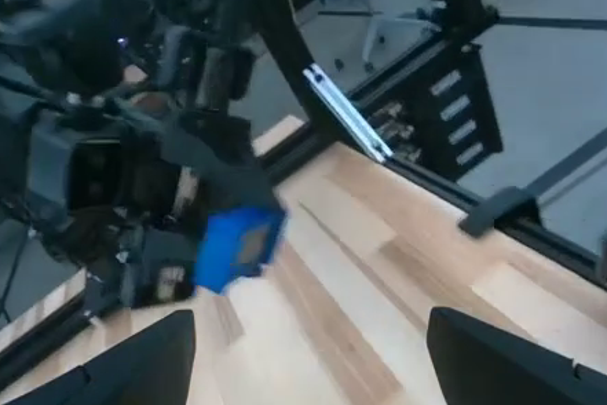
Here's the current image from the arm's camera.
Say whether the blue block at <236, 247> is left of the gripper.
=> yes
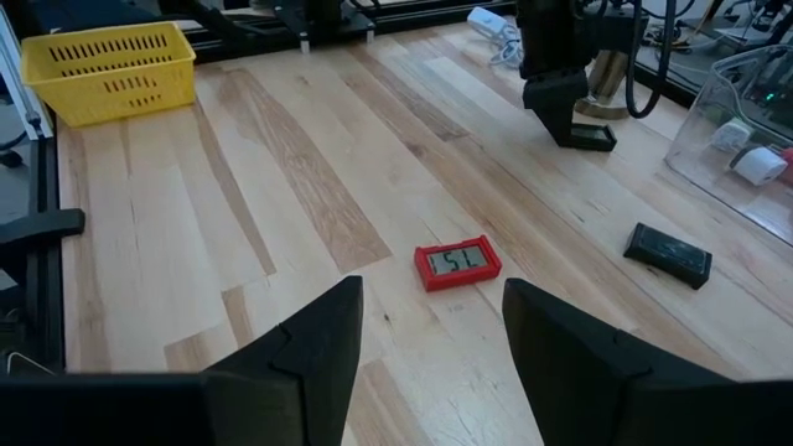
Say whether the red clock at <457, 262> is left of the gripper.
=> no
